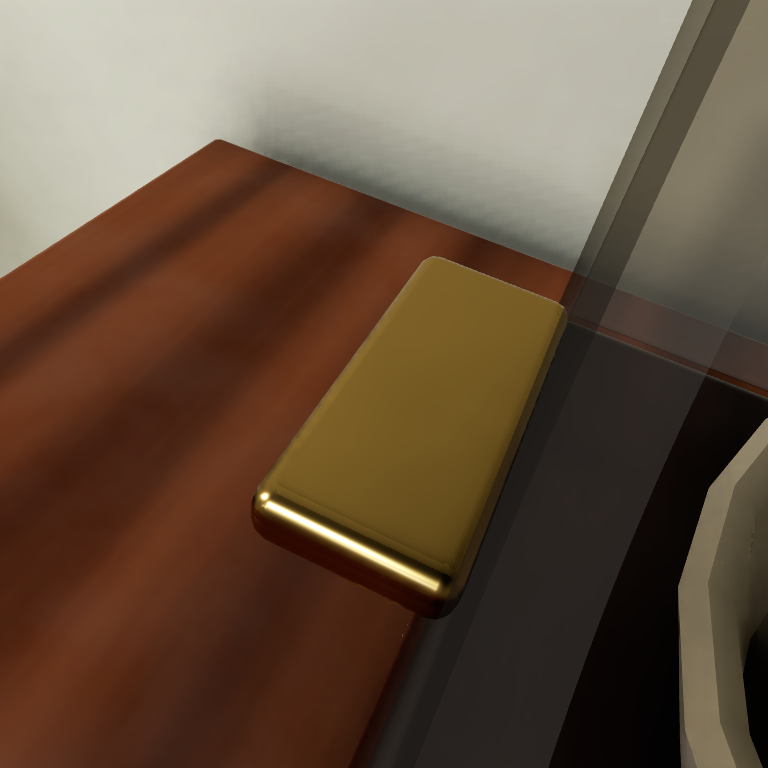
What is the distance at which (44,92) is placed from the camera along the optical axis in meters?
0.356

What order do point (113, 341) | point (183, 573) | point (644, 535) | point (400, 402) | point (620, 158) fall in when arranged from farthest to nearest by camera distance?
1. point (620, 158)
2. point (113, 341)
3. point (183, 573)
4. point (644, 535)
5. point (400, 402)

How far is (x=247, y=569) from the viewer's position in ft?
0.528

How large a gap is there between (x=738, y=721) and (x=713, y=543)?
0.018 metres

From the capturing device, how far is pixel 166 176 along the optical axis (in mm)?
273

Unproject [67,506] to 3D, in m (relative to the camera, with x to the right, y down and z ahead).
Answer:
(-0.077, 0.030, 0.165)

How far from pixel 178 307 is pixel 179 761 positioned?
135 mm

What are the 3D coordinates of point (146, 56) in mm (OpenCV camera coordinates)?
(-111, -153, 316)

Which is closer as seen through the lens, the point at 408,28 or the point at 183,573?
the point at 183,573

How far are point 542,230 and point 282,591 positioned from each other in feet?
0.647

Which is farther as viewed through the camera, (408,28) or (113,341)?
(408,28)

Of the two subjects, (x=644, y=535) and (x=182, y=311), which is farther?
(x=182, y=311)

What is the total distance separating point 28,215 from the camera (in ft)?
1.393

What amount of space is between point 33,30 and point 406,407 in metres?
0.369

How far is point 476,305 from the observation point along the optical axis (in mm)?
72

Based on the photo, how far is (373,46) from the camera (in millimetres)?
270

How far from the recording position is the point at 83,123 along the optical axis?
358 millimetres

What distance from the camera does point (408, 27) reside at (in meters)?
0.260

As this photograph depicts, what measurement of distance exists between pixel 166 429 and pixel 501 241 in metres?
0.178

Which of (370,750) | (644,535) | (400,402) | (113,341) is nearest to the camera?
(400,402)

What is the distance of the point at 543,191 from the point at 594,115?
0.036 meters

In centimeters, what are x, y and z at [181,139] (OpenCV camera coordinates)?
(-10.1, -12.2, 33.8)

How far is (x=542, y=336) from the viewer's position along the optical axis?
0.070 meters
